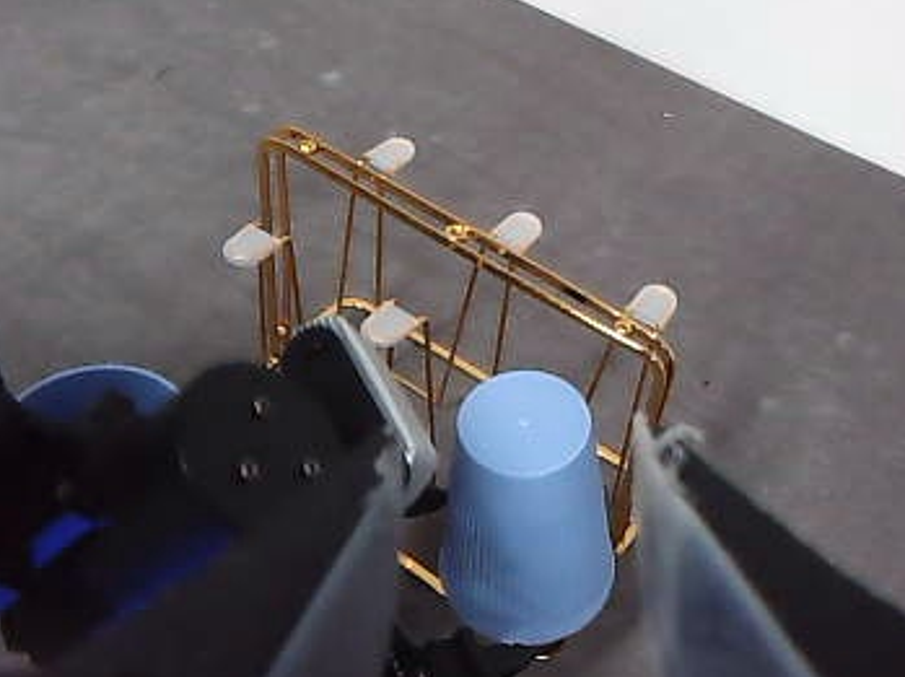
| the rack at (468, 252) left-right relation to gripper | Left. |
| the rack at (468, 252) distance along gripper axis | 392 millimetres. |
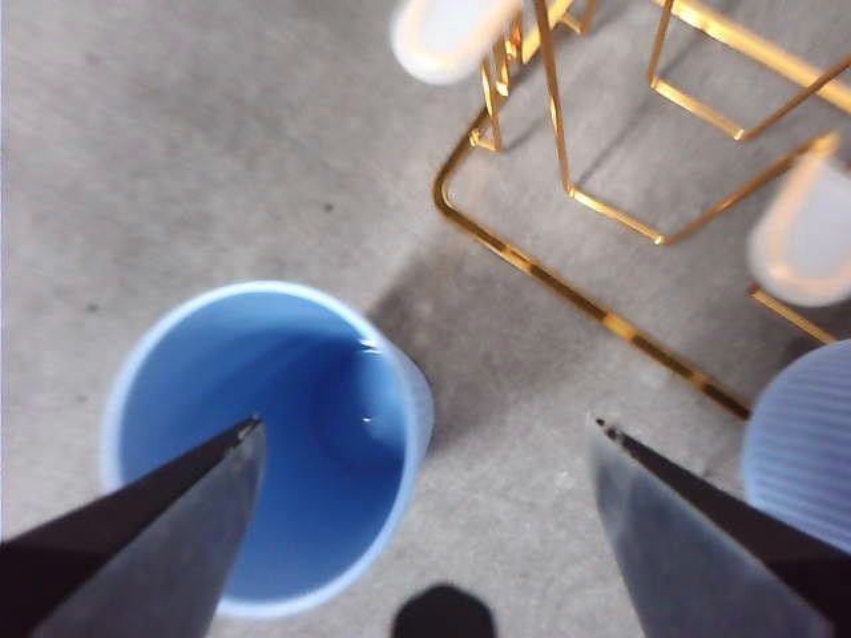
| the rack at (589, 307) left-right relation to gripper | Right. |
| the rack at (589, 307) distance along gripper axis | 115 millimetres. |
